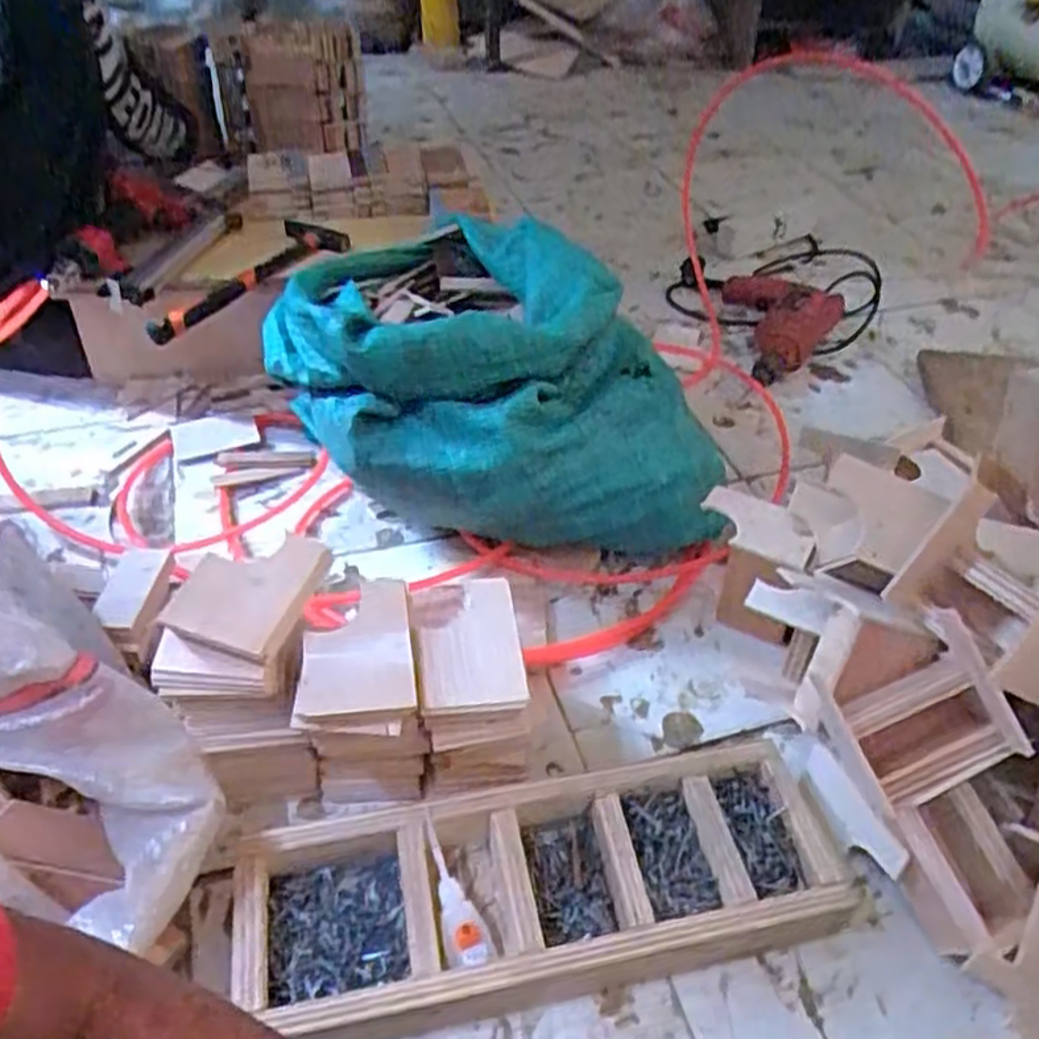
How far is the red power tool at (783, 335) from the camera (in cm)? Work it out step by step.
Edge pixels: (722, 300), (844, 300)
Real size across the view ≈ 16.3 cm
Size in the image = 844 − 722 = 122 px
Focal length ≈ 880 px
Distance = focal length × real size / size in the image = 880 × 16.3 / 122 = 117.6 cm
